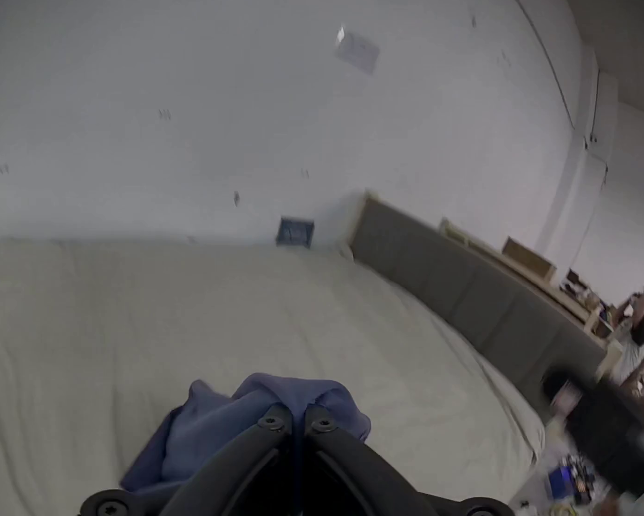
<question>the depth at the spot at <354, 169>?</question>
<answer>Maybe 1217 millimeters.</answer>
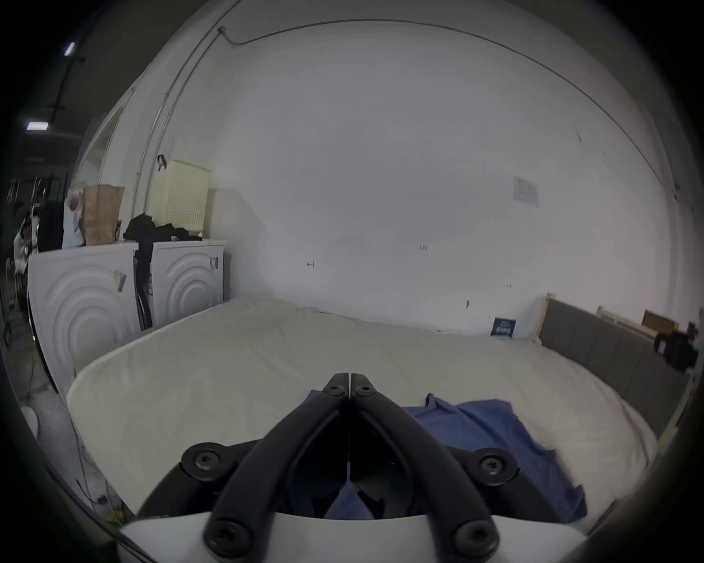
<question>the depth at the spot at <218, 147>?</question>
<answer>Maybe 1227 millimeters.</answer>
